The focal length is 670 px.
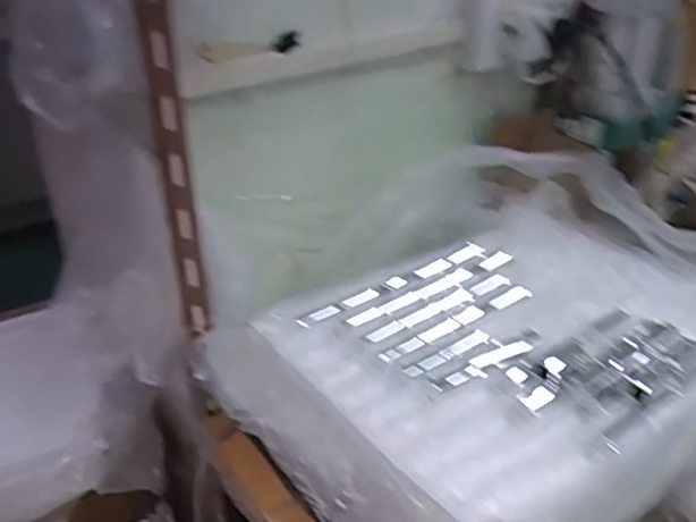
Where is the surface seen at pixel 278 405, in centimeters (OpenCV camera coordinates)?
(-5.8, 12.0, 55.4)

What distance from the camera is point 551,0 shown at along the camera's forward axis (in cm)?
82.7

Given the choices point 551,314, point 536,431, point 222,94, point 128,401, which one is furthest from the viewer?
point 128,401

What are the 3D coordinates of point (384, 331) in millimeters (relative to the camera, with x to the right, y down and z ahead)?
(35, 68, 638)

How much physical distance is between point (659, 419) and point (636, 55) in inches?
17.49

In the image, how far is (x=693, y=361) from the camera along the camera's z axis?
0.597 meters

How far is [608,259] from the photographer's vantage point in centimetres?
73.5

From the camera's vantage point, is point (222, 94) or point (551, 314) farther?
point (551, 314)

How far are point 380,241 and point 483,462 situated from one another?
314 millimetres

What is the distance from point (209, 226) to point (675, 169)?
2.783ft

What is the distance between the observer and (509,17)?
75.8 centimetres

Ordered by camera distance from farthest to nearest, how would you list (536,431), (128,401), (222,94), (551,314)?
(128,401)
(551,314)
(222,94)
(536,431)

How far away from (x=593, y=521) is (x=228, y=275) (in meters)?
0.390

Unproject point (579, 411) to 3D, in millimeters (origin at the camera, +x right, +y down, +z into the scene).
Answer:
(193, 125, 555)

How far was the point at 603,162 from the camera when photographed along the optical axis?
0.825m

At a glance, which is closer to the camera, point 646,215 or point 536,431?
point 536,431

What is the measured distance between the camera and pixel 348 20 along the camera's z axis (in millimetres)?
699

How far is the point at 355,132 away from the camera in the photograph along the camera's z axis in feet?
2.568

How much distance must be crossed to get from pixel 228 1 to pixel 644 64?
0.509 meters

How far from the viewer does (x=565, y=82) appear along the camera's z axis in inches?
32.17

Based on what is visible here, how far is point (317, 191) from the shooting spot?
2.576ft

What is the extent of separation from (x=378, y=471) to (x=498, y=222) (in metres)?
0.405

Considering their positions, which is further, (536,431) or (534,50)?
(534,50)
